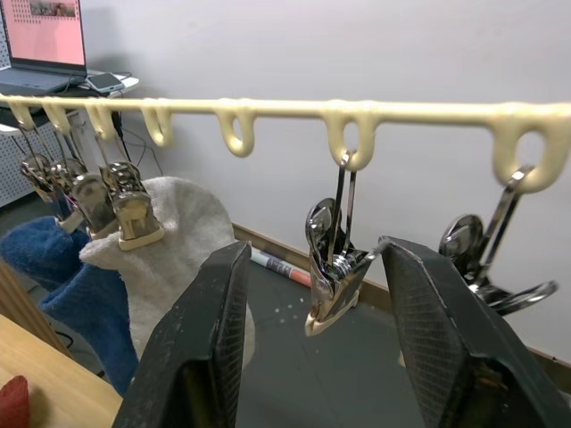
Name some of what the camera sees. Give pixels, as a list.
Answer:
- bare metal clip (332, 267)

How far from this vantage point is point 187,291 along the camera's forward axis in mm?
77

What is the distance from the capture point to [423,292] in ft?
0.246

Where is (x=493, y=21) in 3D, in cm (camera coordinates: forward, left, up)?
(63.5, -37.8, 34.5)

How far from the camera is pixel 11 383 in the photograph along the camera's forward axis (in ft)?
0.958

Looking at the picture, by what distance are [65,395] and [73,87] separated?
37.93 inches

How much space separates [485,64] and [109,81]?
960 millimetres

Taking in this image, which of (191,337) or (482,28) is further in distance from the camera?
(482,28)

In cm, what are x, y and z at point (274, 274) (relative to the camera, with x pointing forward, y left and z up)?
(122.1, 4.5, -22.2)

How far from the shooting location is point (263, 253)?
1.222 metres

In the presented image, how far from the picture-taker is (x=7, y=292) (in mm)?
553

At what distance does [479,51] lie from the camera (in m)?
0.668

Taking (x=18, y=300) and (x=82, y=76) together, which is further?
(x=82, y=76)

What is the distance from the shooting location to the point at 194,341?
0.062 m

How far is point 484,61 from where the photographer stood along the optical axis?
671 mm

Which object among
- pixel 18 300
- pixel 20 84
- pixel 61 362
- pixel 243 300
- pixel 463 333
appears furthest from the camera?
pixel 20 84
